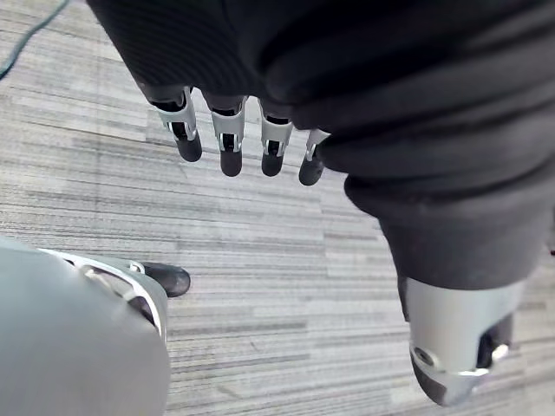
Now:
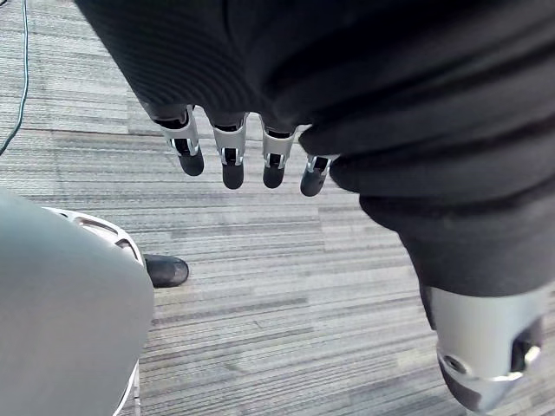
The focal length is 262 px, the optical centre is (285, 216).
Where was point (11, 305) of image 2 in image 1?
out of view
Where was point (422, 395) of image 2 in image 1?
out of view
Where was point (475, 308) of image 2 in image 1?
on the gripper
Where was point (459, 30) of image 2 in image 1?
on the gripper
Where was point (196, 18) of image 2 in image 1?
on the gripper
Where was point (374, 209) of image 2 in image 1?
on the gripper
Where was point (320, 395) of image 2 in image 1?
out of view
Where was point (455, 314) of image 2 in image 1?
on the gripper
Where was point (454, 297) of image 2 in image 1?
on the gripper
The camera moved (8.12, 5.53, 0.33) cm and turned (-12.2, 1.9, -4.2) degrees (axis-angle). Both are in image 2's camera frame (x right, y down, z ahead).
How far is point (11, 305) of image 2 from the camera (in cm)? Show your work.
In image 1: out of view, so can't triangulate
Depth by eye ~ 7.5 cm
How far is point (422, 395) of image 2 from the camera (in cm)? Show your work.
In image 1: out of view, so can't triangulate
Depth by eye ~ 70.3 cm
